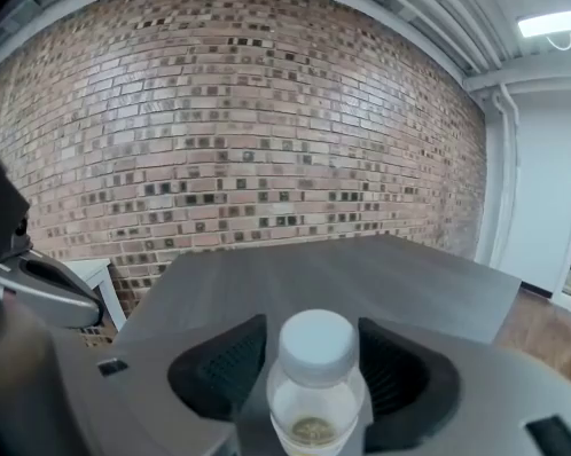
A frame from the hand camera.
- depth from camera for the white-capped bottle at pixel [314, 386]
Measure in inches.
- 2.7in
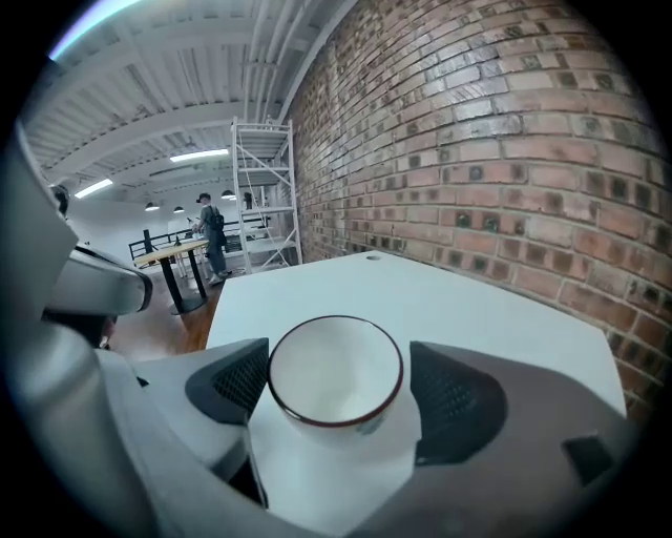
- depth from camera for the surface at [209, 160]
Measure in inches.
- 131.9in
